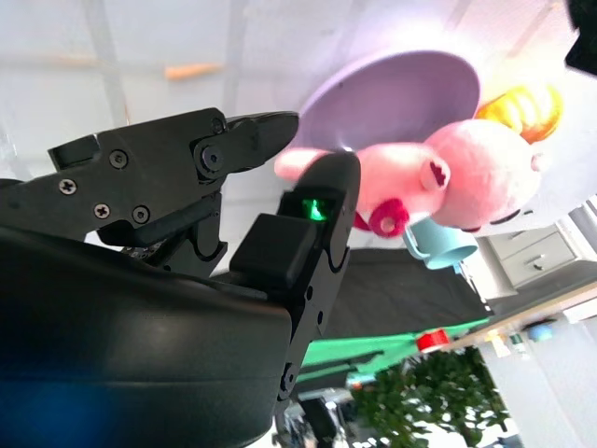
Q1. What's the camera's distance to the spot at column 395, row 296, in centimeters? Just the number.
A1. 106.5

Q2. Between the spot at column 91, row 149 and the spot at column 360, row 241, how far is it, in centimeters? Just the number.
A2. 59.7

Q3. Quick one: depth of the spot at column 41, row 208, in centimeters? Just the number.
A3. 6.4

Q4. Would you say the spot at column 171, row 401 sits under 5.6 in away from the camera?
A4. Yep

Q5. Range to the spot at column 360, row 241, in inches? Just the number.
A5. 25.6

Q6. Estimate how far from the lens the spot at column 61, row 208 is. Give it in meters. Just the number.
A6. 0.067

